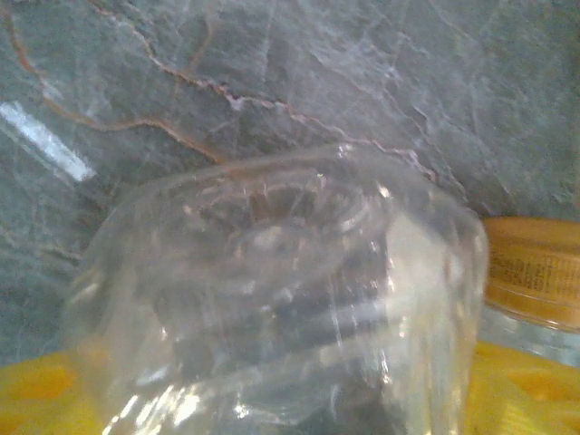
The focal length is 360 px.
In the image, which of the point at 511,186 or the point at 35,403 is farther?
the point at 511,186

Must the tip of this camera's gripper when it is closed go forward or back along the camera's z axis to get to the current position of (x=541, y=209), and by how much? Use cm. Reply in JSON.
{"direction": "forward", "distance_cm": 1.9}

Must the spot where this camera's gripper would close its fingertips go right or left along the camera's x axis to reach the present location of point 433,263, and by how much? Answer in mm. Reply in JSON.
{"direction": "right", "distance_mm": 37}

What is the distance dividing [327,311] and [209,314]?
28mm

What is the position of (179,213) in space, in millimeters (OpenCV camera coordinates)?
(-28, 0, 89)

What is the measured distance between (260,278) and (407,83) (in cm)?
6.2

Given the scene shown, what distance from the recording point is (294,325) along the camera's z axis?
0.276 feet

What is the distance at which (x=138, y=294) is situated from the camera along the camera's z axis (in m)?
0.084

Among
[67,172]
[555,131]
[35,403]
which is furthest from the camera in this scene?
[555,131]

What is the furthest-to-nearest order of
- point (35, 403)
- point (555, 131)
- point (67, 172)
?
point (555, 131) > point (67, 172) > point (35, 403)

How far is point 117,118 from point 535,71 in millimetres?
108

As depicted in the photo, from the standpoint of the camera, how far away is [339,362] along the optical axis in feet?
0.265

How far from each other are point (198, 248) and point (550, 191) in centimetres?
10.9

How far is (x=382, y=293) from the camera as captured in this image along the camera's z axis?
0.297 feet

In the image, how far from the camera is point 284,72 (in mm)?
83

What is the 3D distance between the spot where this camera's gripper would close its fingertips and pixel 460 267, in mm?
50

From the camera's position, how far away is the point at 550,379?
69 mm

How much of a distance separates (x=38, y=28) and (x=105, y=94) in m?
0.016

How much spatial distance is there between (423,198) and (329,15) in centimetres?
5.4

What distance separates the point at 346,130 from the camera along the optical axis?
0.091 meters

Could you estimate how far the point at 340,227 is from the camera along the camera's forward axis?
96mm

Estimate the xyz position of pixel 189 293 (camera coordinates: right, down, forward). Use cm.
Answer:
(-2.5, 1.9, 8.4)

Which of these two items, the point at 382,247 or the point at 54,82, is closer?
the point at 54,82

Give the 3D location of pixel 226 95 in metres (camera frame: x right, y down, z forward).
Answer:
(-0.016, -0.028, 0.082)

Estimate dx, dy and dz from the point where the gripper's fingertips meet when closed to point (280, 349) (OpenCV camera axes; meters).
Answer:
(-0.003, -0.004, -0.013)

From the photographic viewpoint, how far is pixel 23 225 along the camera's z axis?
0.084 meters
